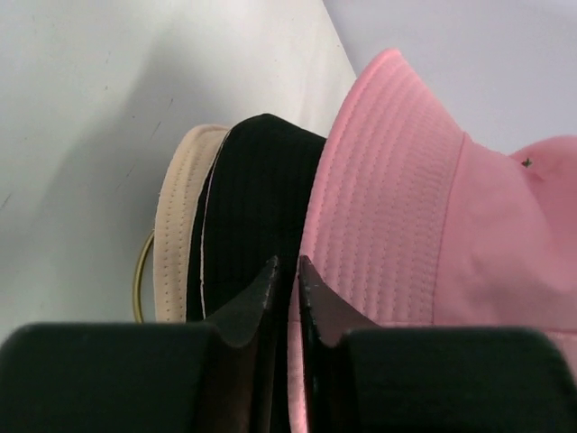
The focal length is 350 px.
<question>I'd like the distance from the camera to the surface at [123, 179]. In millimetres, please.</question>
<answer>247 mm</answer>
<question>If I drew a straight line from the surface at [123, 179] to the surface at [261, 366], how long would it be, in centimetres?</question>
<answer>20.7 cm</answer>
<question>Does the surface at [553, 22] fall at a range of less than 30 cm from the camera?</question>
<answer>No</answer>
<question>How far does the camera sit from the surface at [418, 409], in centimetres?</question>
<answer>2.9 cm</answer>
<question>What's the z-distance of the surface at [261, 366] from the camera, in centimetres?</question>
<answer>8.2 cm</answer>
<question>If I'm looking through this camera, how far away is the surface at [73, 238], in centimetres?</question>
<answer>21.5 cm</answer>
